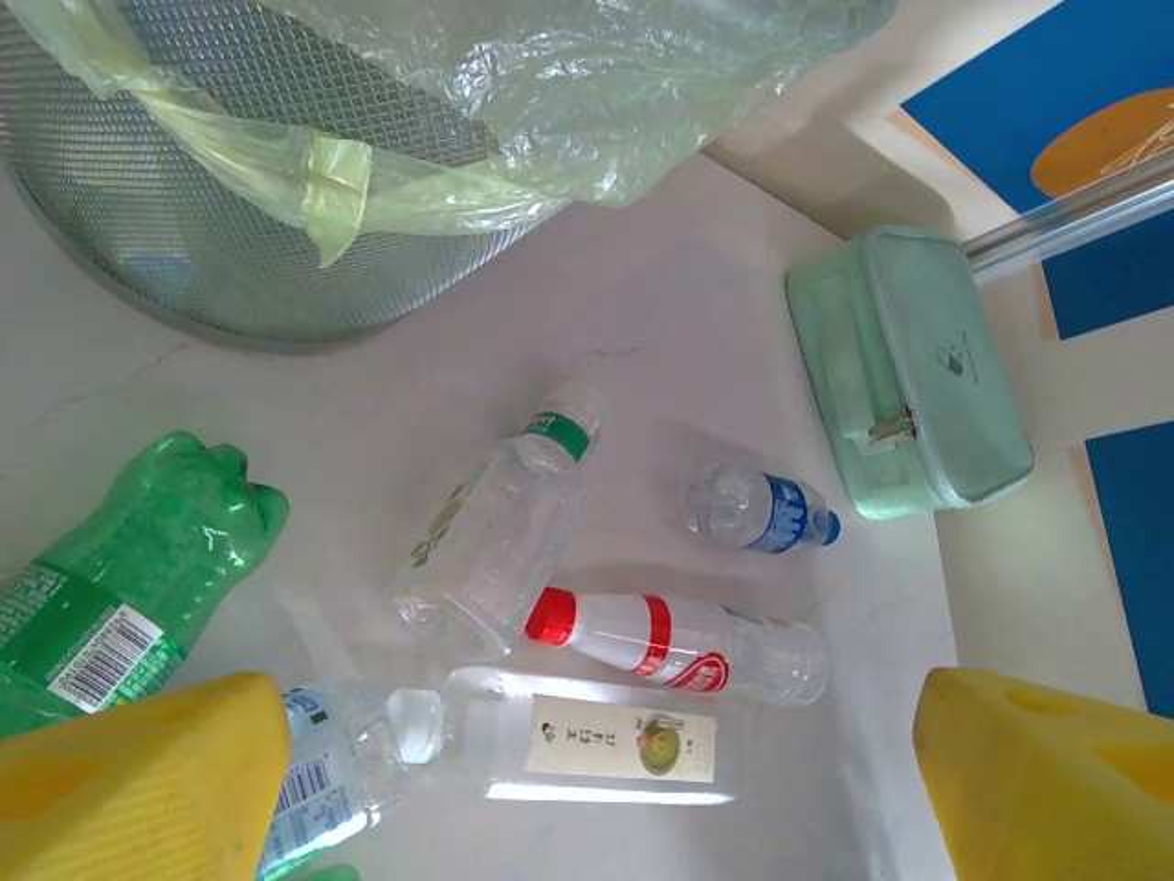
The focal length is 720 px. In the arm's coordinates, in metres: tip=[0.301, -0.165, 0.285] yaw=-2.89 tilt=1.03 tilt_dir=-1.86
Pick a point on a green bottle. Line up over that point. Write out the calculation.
Green bottle: pixel (112, 606)
Spot straight below the gripper: (164, 720)
Offset right in the picture ≈ -0.033 m
Offset up in the picture ≈ 0.035 m
Picture right, in the arm's axes = (cos(yaw), sin(yaw)) = (cos(-2.89), sin(-2.89)) = (-0.969, -0.249)
Picture up, in the arm's axes = (-sin(yaw), cos(yaw)) = (0.249, -0.969)
Move = offset right * picture right + offset up * picture up = -0.033 * (-0.969, -0.249) + 0.035 * (0.249, -0.969) = (0.041, -0.026) m
Goal = tip + move = (0.301, -0.165) + (0.041, -0.026) = (0.342, -0.191) m
Distance to move = sqrt(0.041^2 + (-0.026)^2) = 0.049 m
Lined up to begin with (within 0.02 m)? 0.049 >= 0.02, so no
